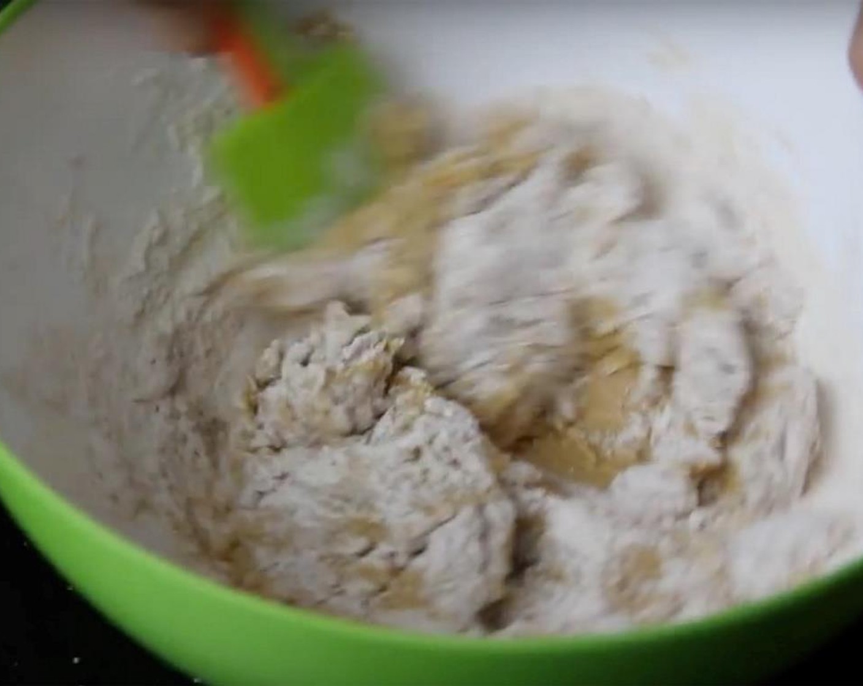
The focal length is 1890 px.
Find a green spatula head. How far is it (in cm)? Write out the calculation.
Pixel: (304, 153)
Edges: (249, 239), (364, 56)
Span in the image = sqrt((364 - 249)**2 + (239 - 56)**2) = 216 px
Actual span ~ 6.8 cm
Distance from the camera = focal length * actual span / span in the image = 1890 * 6.8 / 216 = 59.5 cm
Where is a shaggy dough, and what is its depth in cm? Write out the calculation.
Pixel: (552, 375)
Edges: (241, 496), (798, 297)
Span in the image = sqrt((798 - 241)**2 + (496 - 297)**2) = 591 px
Actual span ~ 18.2 cm
Distance from the camera = focal length * actual span / span in the image = 1890 * 18.2 / 591 = 58.2 cm
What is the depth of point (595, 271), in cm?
60.0
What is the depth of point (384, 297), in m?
0.597
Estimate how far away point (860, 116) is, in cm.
57.3
